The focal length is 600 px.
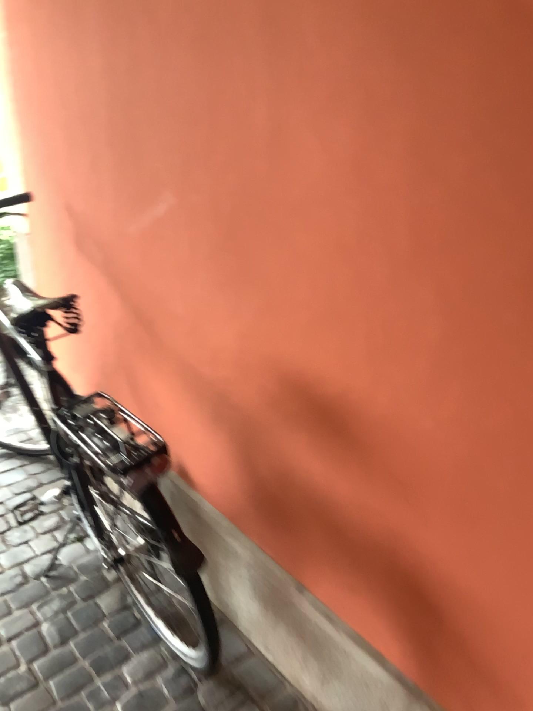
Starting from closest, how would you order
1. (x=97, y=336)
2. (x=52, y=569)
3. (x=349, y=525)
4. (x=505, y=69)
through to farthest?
(x=505, y=69)
(x=349, y=525)
(x=52, y=569)
(x=97, y=336)

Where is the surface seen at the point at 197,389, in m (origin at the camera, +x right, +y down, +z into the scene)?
(-0.19, 0.11, 1.66)

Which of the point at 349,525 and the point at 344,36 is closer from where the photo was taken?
the point at 344,36

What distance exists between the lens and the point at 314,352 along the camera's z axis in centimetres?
123

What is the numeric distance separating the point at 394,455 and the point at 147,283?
0.94 metres

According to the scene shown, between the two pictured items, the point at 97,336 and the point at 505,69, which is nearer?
the point at 505,69

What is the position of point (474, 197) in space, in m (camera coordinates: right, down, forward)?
(0.31, -0.22, 0.87)

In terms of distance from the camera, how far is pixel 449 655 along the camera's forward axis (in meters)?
1.12

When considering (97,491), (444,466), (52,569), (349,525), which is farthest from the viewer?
(52,569)

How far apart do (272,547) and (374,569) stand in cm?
37

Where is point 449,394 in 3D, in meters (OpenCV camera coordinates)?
(0.31, 0.08, 0.99)

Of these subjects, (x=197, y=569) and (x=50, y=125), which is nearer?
(x=197, y=569)

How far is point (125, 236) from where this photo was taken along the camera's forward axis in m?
1.78

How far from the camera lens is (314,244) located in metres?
1.16

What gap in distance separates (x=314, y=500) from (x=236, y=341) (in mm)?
416

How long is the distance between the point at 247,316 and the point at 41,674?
1131mm

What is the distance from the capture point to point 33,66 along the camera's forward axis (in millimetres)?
2016

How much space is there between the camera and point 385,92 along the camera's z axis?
3.10 ft

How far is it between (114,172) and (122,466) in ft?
2.84

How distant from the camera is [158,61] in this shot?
141 centimetres

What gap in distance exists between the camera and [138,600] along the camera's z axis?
176 centimetres

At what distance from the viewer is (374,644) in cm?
128

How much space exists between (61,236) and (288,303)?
126cm
